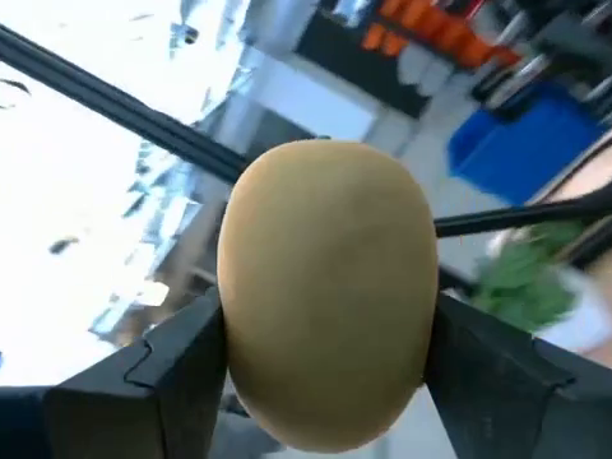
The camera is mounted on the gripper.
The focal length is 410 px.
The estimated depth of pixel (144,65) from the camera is 4051 mm.
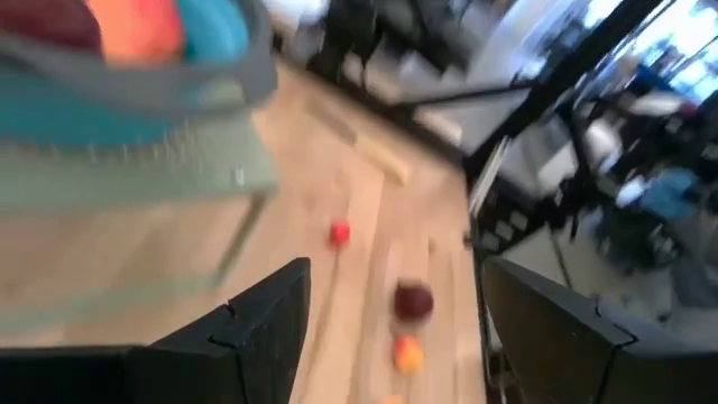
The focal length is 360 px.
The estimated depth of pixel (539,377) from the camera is 79 mm.
